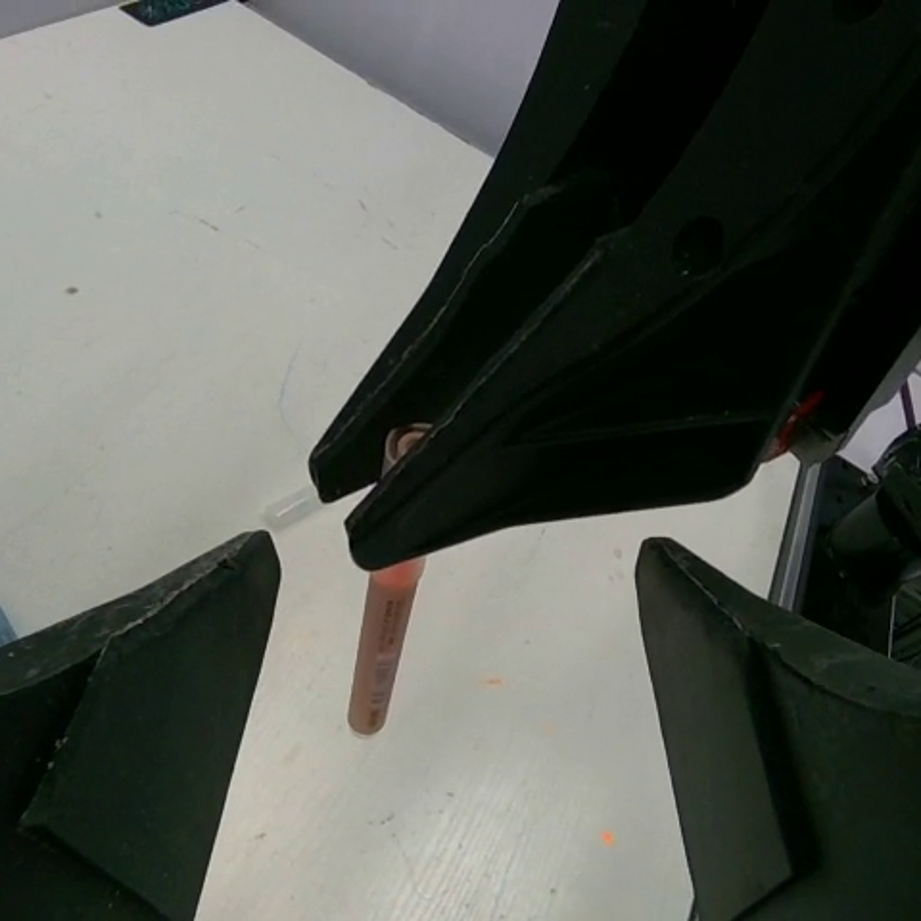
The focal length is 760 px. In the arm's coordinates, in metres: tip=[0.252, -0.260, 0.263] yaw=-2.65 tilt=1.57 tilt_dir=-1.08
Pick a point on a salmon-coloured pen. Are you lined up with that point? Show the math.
Salmon-coloured pen: pixel (382, 655)
Where the gripper would land if it went straight down: (453, 552)
Error right in the image ~ -0.003 m
Error up in the image ~ -0.001 m
Image right, in the arm's axes = (cos(yaw), sin(yaw)) = (cos(-2.65), sin(-2.65)) = (-0.882, -0.472)
Image up, in the arm's axes = (-sin(yaw), cos(yaw)) = (0.472, -0.882)
Move = error right * image right + error up * image up = -0.003 * (-0.882, -0.472) + (-0.001) * (0.472, -0.882) = (0.002, 0.002) m
Goal = tip + move = (0.252, -0.260) + (0.002, 0.002) = (0.254, -0.258) m
Distance to move = sqrt(0.002**2 + 0.002**2) = 0.003 m
Lined up (within 0.02 m)? 0.003 < 0.02, so yes
